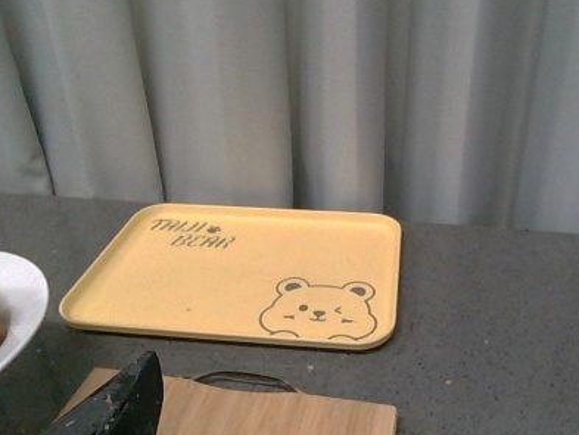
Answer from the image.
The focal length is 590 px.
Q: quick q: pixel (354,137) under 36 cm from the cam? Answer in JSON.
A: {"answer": false}
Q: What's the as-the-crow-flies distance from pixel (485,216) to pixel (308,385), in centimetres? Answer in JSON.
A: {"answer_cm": 35.9}
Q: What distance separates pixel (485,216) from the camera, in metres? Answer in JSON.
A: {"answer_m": 0.709}
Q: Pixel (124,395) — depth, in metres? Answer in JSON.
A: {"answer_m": 0.086}
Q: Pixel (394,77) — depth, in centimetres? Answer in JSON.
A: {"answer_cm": 65.5}
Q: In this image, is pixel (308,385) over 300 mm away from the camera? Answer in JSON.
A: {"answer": true}
